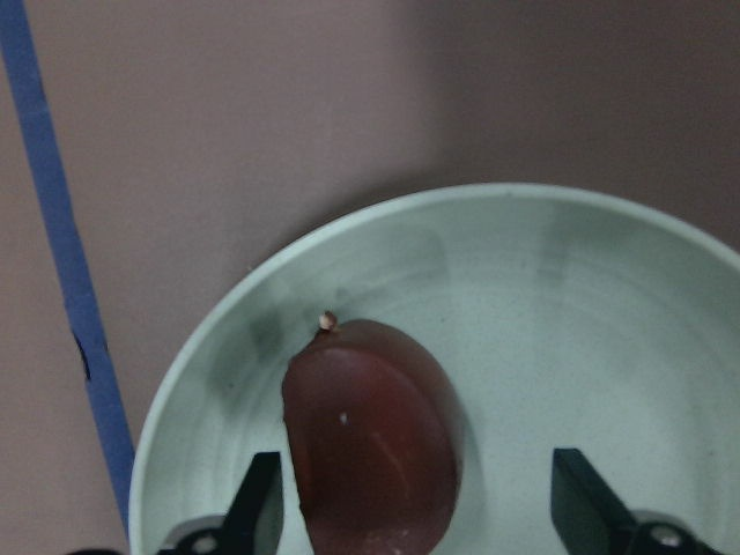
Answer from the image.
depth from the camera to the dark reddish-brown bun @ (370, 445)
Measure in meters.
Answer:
0.123
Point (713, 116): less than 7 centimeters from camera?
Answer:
no
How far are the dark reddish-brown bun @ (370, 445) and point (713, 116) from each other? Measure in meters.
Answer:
0.127
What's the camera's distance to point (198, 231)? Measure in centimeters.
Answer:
15.7
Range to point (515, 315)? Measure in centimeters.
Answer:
15.4
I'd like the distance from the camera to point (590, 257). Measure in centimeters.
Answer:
14.3
